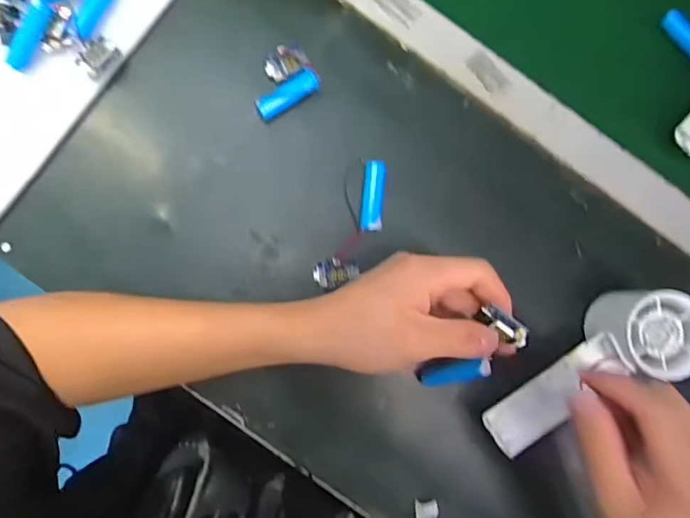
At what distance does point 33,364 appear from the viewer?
29.2cm

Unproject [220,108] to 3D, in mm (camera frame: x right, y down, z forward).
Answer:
(-99, -119, 402)

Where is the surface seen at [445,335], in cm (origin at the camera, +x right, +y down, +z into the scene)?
(5.7, 4.4, 29.8)

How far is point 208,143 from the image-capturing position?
401 millimetres

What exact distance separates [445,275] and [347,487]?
0.611ft

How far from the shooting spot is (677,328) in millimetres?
357

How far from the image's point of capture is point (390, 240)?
0.377 meters

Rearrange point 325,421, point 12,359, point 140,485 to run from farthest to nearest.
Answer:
point 325,421 > point 140,485 > point 12,359

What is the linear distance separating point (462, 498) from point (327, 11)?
0.389 meters

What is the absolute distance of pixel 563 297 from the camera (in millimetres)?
407

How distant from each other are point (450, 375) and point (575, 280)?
12.8cm

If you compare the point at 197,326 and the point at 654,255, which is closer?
the point at 197,326

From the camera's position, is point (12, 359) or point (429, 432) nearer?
point (12, 359)

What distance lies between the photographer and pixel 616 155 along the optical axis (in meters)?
0.414

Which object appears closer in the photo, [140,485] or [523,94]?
[140,485]

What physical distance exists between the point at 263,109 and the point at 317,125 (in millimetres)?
45

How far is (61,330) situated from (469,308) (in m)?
0.247

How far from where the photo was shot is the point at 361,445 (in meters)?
0.387

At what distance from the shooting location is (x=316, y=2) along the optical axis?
396mm

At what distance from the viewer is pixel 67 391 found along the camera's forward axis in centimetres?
29.6

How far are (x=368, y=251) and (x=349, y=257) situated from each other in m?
0.015

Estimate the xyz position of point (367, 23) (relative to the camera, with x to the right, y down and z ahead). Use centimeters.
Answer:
(1.7, -18.0, 39.5)

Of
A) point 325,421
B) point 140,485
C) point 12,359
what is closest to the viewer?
point 12,359
